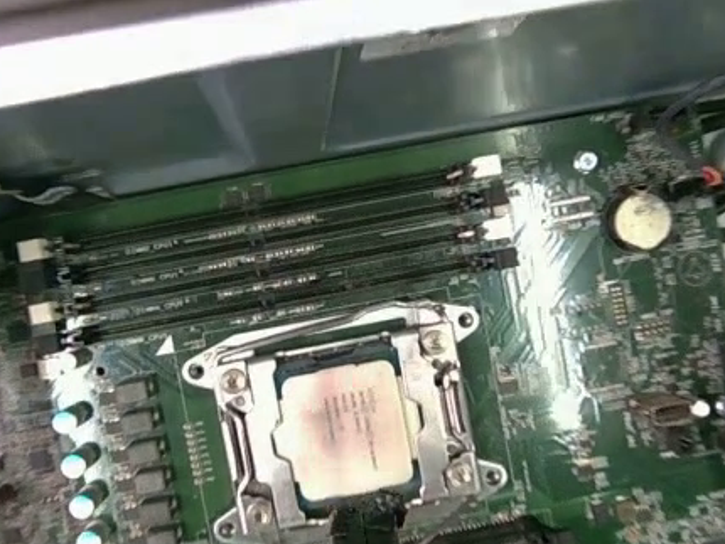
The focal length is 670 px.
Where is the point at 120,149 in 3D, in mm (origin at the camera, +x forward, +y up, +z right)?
(172, 32, -64)

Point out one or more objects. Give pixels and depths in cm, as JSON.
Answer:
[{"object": "cpu", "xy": [348, 426], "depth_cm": 22.4}, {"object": "metal-framed motherboard socket", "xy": [230, 445], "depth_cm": 22.3}]

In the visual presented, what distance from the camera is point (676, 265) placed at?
244 mm

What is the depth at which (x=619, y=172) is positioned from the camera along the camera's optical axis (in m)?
0.24

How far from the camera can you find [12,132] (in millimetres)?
143

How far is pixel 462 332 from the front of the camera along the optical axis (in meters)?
0.24

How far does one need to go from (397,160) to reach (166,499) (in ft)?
0.46

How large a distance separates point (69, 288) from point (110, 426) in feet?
0.16

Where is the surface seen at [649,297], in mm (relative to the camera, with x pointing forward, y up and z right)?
(243, -9, 102)

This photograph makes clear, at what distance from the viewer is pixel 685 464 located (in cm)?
24.4

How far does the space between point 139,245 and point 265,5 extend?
0.16m

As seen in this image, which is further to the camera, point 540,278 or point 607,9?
point 540,278

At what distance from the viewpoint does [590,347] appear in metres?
0.24

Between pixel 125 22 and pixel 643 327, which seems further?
pixel 643 327

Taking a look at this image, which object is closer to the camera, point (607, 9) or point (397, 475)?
point (607, 9)

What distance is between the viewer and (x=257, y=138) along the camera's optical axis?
0.19 meters

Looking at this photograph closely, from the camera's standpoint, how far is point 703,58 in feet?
0.63
